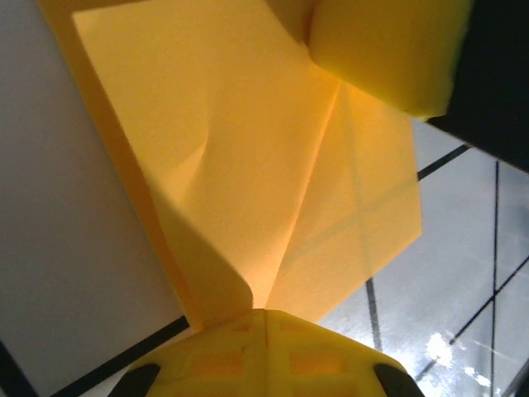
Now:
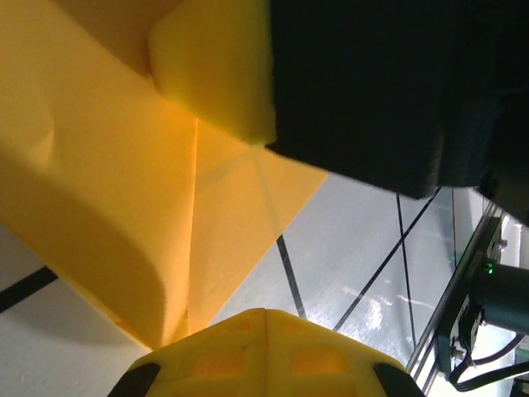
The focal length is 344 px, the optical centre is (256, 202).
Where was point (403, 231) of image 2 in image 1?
[496, 289]
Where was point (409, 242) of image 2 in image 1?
[500, 298]
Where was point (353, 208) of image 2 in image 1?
[447, 265]
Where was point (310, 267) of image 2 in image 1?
[395, 324]
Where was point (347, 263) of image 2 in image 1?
[432, 321]
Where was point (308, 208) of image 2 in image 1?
[402, 266]
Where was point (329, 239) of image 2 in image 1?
[418, 297]
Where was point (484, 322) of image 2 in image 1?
out of view
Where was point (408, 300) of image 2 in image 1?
[491, 358]
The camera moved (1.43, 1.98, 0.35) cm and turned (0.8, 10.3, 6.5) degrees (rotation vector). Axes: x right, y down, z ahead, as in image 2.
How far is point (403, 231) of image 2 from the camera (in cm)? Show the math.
Same point in image 1: (496, 289)
Lens distortion: small
With the camera's turn undone = (496, 289) rotated by (-0.8, -10.3, -6.5) degrees = (422, 263)
Parallax in y = 263 − 231 = 32 px
Pixels from centre = 263 − 202 = 61 px
Depth = (focal length × move down − pixels from centre × move ahead) ÷ parallax = (344 × 1.98 − 61 × 0.35) ÷ 32 = (681.12 − 21.35) ÷ 32 = 659.77 ÷ 32 = 20.6 cm
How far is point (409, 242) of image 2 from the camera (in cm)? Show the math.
Same point in image 1: (500, 298)
Lens distortion: small
With the camera's turn undone = (500, 298) rotated by (-0.8, -10.3, -6.5) degrees = (426, 271)
Parallax in y = 271 − 242 = 29 px
Pixels from centre = 271 − 202 = 69 px
Depth = (focal length × move down − pixels from centre × move ahead) ÷ parallax = (344 × 1.98 − 69 × 0.35) ÷ 29 = (681.12 − 24.15) ÷ 29 = 656.97 ÷ 29 = 22.7 cm
